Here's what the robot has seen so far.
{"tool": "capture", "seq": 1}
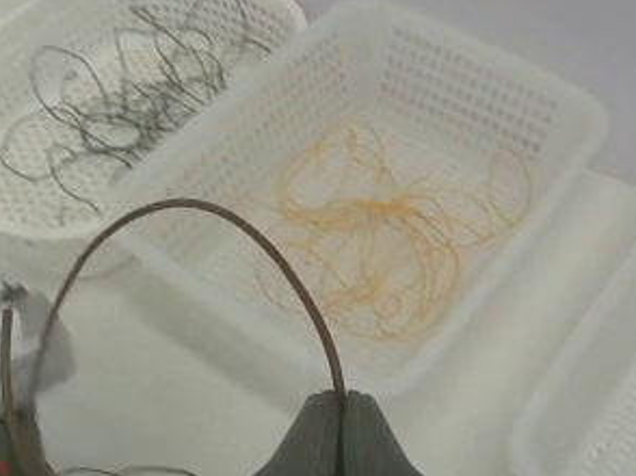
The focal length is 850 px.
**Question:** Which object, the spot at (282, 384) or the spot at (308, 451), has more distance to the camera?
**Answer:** spot at (282, 384)

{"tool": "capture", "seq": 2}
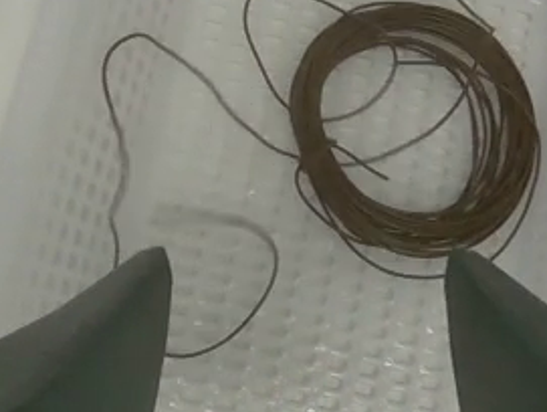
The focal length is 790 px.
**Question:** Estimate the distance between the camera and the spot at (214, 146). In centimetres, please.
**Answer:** 39.1

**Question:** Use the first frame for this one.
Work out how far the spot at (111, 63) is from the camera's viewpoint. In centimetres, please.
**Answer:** 85.5

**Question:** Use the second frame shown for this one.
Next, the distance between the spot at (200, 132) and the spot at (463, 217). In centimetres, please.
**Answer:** 13.6

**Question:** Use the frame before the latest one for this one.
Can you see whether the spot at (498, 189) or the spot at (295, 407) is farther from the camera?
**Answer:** spot at (498, 189)

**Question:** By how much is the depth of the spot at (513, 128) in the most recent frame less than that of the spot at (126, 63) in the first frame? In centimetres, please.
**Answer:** 46.0

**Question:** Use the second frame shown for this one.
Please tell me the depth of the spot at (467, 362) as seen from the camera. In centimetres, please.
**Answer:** 13.4

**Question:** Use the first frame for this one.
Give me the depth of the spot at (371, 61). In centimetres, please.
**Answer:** 79.3

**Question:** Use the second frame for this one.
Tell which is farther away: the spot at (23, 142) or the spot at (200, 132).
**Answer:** spot at (200, 132)

